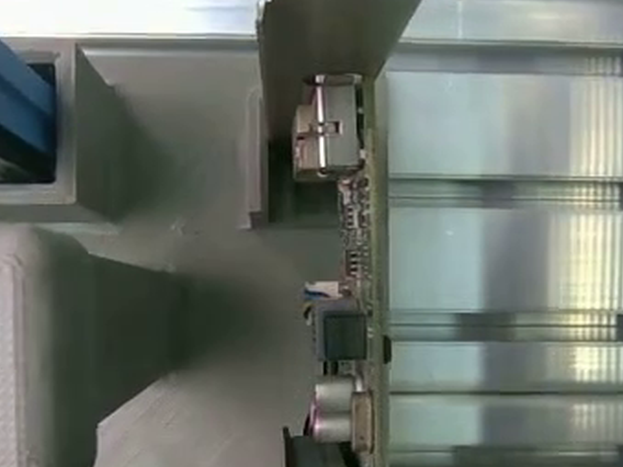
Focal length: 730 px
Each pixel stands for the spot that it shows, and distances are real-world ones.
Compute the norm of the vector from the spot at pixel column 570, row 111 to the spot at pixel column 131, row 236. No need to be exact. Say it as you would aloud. five inches
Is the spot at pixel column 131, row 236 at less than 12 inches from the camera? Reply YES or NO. YES
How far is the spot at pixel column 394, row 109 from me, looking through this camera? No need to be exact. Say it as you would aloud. nine inches
